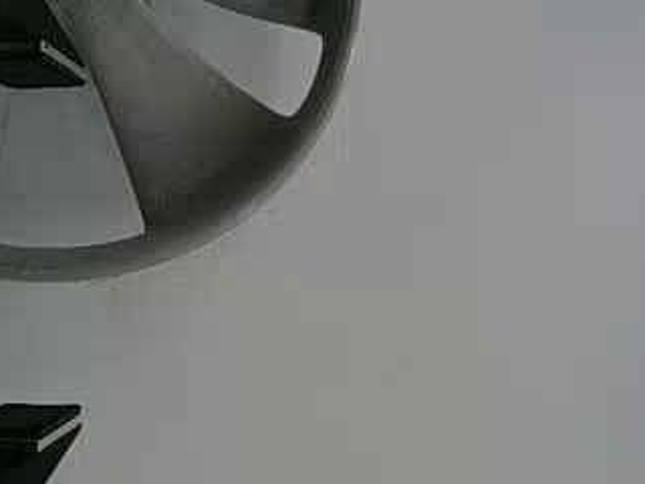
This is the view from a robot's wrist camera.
(1) Work out how much farther point (97, 319) lies from the camera than point (168, 216) does.
Solution: Along the optical axis, point (97, 319) is offset behind point (168, 216) by 7.2cm.
(2) Work out how much farther point (402, 31) lies from the camera than the wheel at (188, 142) does.
Solution: Along the optical axis, point (402, 31) is offset behind the wheel at (188, 142) by 10.0cm.
(3) From where this photo was taken, how far away is point (392, 245)?
Solution: Point (392, 245) is at a depth of 30.2cm.
(4) Roughly how far is point (402, 31) from point (97, 319) in the actual scene?
Solution: distance from point (402, 31) to point (97, 319) is roughly 27.8cm
